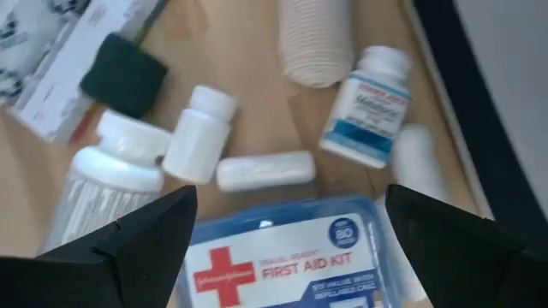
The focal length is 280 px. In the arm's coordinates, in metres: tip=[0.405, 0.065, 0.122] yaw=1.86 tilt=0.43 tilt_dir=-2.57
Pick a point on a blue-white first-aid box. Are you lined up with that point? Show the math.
Blue-white first-aid box: pixel (291, 265)
Going straight down, the gripper lands at: (304, 185)
Offset right in the image: about -0.008 m
Offset up in the image: about -0.054 m
Image right, in the arm's axes = (cos(yaw), sin(yaw)) = (cos(1.86), sin(1.86)) = (-0.285, 0.958)
Image up, in the arm's axes = (-sin(yaw), cos(yaw)) = (-0.958, -0.285)
Move = offset right * image right + offset up * image up = -0.008 * (-0.285, 0.958) + (-0.054) * (-0.958, -0.285) = (0.054, 0.008) m
Goal = tip + move = (0.405, 0.065) + (0.054, 0.008) = (0.459, 0.073) m
Length of the move = sqrt(0.054^2 + 0.008^2) = 0.055 m
Lined up (within 0.02 m)? 0.055 >= 0.02, so no
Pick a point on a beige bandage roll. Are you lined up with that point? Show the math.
Beige bandage roll: pixel (317, 43)
Going straight down, the gripper lands at: (304, 185)
Offset right in the image: about 0.011 m
Offset up in the image: about 0.102 m
Image right, in the arm's axes = (cos(yaw), sin(yaw)) = (cos(1.86), sin(1.86)) = (-0.285, 0.958)
Image up, in the arm's axes = (-sin(yaw), cos(yaw)) = (-0.958, -0.285)
Move = offset right * image right + offset up * image up = 0.011 * (-0.285, 0.958) + 0.102 * (-0.958, -0.285) = (-0.101, -0.019) m
Goal = tip + move = (0.405, 0.065) + (-0.101, -0.019) = (0.304, 0.046) m
Length of the move = sqrt((-0.101)^2 + (-0.019)^2) = 0.103 m
Lined up (within 0.02 m)? 0.103 >= 0.02, so no
